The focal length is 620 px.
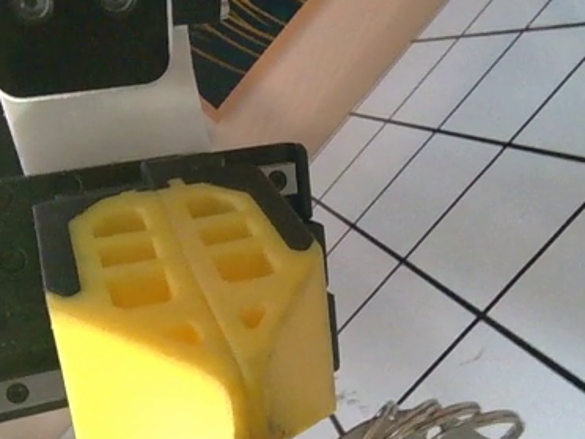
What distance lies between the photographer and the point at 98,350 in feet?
0.308

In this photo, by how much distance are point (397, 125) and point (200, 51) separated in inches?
10.04

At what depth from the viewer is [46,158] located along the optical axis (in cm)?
15.5

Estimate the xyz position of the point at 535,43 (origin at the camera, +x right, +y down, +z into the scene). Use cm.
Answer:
(17.8, -12.9, 49.5)

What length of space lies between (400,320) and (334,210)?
0.203m

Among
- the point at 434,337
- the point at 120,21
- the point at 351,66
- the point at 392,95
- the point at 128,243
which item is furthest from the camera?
the point at 351,66

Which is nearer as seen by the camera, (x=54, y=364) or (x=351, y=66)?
(x=54, y=364)

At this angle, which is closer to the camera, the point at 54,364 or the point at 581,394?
the point at 54,364

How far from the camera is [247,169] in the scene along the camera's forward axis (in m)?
0.146

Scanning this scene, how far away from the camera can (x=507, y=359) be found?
30.1cm

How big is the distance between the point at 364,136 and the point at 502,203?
0.264 metres

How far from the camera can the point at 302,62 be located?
74.1 cm

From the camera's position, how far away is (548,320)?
0.980 feet

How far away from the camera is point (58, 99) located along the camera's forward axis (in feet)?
0.488

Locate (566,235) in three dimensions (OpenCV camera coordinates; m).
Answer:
(0.138, 0.009, 0.329)

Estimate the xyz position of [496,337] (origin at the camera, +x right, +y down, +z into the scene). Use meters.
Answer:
(0.101, 0.059, 0.316)

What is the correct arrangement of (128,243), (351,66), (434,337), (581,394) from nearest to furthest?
(128,243) < (581,394) < (434,337) < (351,66)

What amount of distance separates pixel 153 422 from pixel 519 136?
0.381 m

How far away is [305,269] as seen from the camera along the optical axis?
11.0cm

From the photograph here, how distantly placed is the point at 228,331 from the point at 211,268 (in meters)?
0.018

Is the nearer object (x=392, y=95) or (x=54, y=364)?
(x=54, y=364)

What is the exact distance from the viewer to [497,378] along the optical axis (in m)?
0.296

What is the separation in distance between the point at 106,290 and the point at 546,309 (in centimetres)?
25.4
